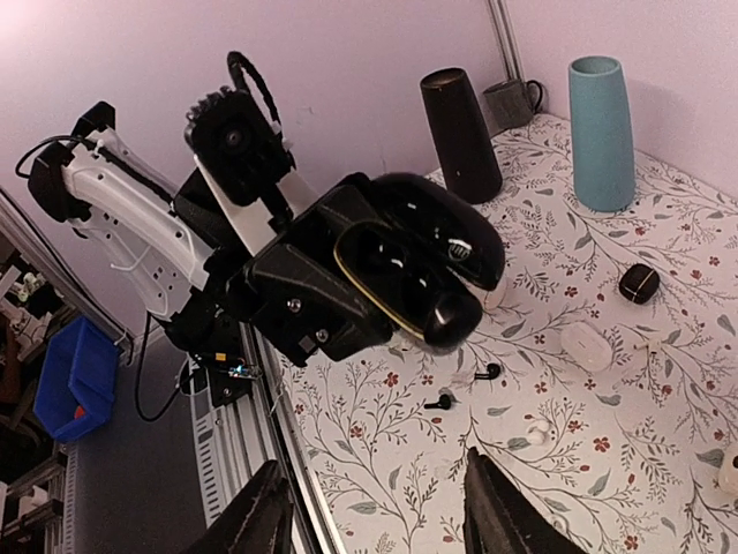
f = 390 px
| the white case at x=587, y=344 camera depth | 370 millimetres |
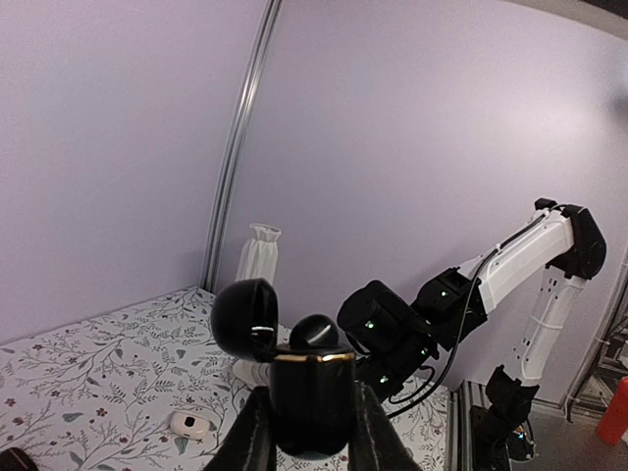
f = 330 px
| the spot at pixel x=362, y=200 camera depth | 759 millimetres |
